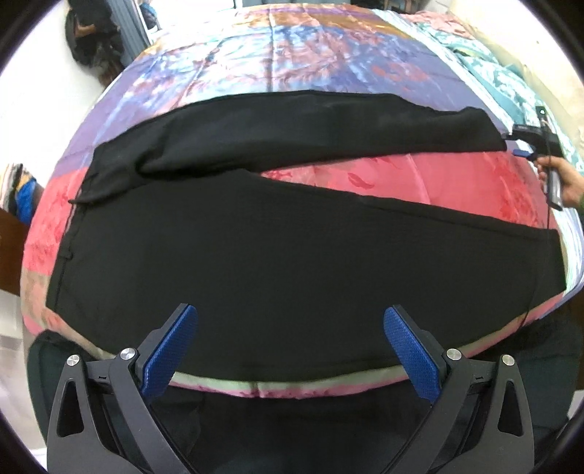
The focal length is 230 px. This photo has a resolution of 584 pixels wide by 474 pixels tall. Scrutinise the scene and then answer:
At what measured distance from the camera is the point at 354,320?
0.628ft

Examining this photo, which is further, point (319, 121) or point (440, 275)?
point (319, 121)

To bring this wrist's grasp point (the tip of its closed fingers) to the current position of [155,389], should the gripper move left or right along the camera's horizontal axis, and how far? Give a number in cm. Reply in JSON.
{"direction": "left", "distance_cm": 4.9}

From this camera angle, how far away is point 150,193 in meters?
0.241

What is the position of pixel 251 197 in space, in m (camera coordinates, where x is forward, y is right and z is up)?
(0.233, -0.040, 0.048)

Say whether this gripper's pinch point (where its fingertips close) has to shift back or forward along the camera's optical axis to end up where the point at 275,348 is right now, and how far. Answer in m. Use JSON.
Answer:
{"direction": "forward", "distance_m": 0.054}

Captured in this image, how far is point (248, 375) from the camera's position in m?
0.178

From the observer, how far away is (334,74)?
37.8 centimetres

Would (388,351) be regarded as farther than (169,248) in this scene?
No

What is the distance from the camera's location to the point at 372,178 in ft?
0.859

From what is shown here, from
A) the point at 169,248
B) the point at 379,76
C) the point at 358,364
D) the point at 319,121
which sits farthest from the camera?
the point at 379,76

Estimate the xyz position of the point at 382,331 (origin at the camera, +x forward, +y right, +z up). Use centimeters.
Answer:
(18.8, 8.8, -8.4)

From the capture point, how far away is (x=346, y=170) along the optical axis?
26.8cm

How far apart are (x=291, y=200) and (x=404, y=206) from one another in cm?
12.8

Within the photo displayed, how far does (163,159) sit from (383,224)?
27.7cm

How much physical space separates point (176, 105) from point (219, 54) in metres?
0.278

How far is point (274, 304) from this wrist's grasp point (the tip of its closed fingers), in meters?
0.071

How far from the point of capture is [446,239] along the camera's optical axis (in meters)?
0.216

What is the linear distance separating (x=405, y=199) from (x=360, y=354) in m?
0.187

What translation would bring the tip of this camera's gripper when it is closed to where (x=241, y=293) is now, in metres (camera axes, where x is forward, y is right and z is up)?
(0.070, -0.044, -0.012)

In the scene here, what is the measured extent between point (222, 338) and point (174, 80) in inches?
23.50

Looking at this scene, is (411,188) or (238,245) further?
(411,188)

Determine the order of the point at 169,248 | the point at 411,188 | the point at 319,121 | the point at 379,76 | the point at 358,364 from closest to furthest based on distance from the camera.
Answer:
1. the point at 358,364
2. the point at 169,248
3. the point at 411,188
4. the point at 319,121
5. the point at 379,76

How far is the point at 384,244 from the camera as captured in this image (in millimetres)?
214

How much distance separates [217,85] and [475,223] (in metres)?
0.525

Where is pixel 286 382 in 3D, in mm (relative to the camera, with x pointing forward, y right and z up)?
(178, -2, -129)

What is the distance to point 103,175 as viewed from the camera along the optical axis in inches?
10.22
